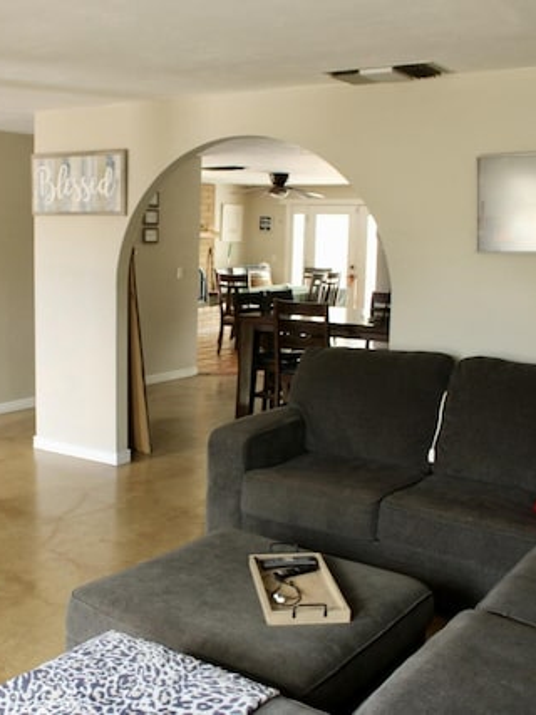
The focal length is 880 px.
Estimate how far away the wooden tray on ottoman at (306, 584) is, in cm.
260.0
